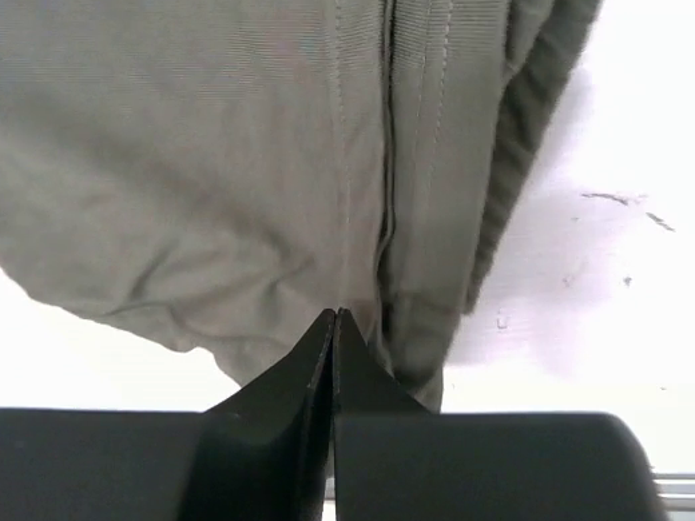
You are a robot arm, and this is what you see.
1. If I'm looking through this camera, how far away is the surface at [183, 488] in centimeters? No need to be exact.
3 centimeters.
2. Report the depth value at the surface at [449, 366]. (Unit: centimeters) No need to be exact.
25 centimeters.
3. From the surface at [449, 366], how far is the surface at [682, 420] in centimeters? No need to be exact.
10 centimeters.
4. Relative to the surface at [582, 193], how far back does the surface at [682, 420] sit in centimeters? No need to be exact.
3 centimeters.
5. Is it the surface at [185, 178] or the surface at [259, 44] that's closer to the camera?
The surface at [259, 44].
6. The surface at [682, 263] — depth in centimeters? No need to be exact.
19 centimeters.
